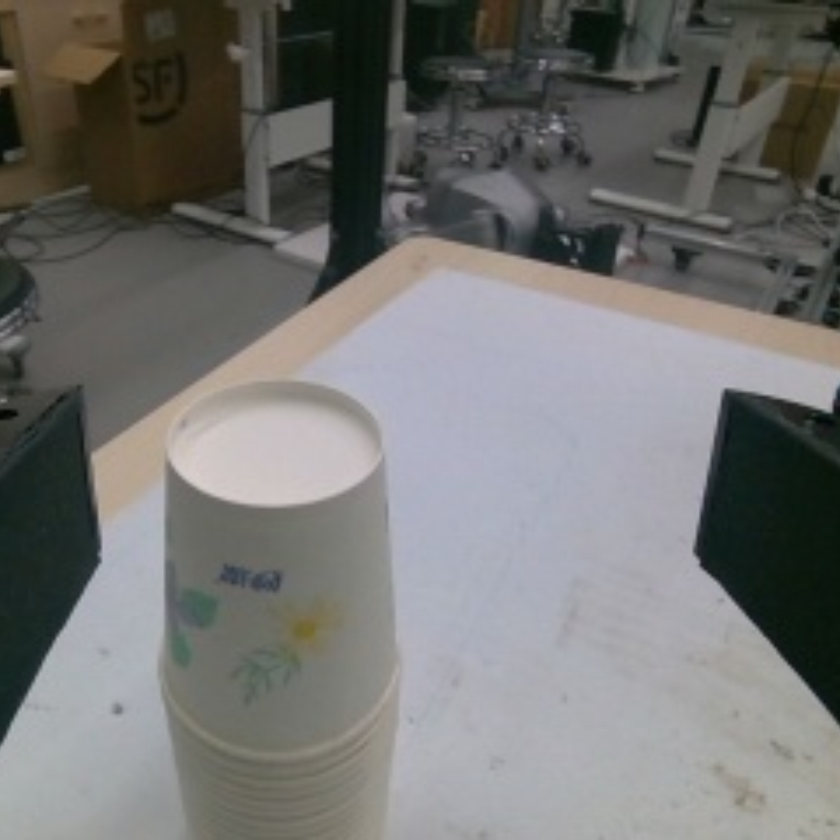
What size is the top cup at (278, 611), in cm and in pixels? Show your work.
Real span ≈ 9.6 cm
Edges: (278, 383), (278, 750)
Span in pixels = 750 - 383 = 367 px
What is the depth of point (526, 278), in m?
0.75
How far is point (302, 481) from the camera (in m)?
0.17
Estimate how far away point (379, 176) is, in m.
1.48
